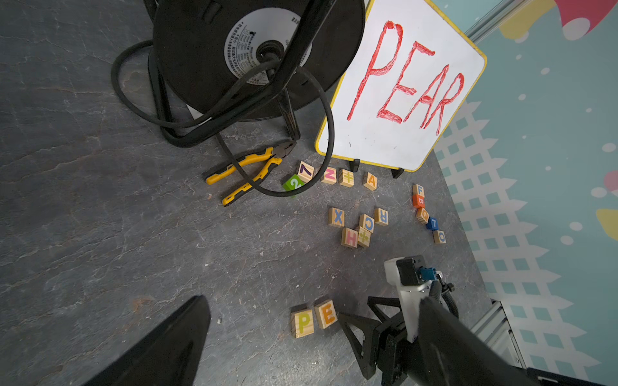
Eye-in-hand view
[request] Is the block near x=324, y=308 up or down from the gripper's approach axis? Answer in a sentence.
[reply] In gripper coordinates, pointing straight at the block near x=324, y=308 requires the gripper to move down.
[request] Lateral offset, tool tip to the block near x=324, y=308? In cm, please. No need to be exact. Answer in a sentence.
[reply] Relative to the jaws, the side-to-side position of the block near x=324, y=308 is 2 centimetres to the right.
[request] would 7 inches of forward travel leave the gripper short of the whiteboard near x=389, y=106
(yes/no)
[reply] Yes
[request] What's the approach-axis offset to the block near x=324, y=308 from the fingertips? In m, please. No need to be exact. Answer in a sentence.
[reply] Counting only the direction the gripper points, the block near x=324, y=308 is ahead of the jaw tips by 0.16 metres.
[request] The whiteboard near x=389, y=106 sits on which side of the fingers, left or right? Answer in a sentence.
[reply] To bring the tool in line with the whiteboard near x=389, y=106, nudge it right.
